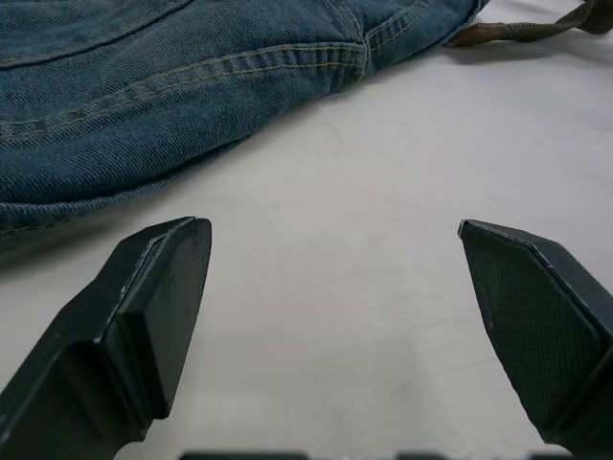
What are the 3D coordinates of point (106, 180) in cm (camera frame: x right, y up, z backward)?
(-6.9, 1.7, -13.0)

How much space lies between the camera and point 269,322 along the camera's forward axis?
134mm

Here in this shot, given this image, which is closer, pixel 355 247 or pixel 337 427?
pixel 337 427

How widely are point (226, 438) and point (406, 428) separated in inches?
2.25

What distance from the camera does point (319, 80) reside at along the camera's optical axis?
19.9cm

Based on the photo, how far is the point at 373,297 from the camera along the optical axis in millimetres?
147

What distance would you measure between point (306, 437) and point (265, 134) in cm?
13.7

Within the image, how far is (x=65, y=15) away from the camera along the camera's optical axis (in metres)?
0.177

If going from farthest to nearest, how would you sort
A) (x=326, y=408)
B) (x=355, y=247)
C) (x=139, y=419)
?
(x=355, y=247), (x=326, y=408), (x=139, y=419)

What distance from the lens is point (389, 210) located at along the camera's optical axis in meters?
0.177

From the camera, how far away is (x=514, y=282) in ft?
0.248

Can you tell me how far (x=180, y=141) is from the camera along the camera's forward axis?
14.7 cm

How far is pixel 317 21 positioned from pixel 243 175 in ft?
0.294

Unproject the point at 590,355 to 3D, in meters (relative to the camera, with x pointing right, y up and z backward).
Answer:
(0.044, -0.019, -0.057)

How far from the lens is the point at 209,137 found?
0.515ft

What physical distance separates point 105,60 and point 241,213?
8.3 cm

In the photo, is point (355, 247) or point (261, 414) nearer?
point (261, 414)

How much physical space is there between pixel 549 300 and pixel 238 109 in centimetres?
14.0

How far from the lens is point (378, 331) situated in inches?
5.49

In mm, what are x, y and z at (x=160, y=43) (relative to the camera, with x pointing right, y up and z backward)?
(-60, 77, -156)

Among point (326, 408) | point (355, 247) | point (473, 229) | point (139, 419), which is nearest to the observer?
point (139, 419)

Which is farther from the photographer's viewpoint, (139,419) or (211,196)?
(211,196)

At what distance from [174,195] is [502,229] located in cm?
12.2
